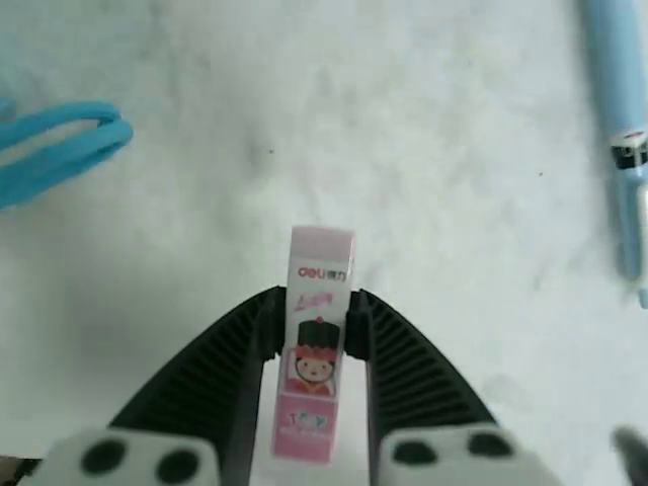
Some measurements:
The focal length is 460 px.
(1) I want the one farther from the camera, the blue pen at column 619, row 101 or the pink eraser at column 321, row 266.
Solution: blue pen
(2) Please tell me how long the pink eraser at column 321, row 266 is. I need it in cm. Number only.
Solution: 7.1
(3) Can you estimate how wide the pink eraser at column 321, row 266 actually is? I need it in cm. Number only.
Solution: 1.7
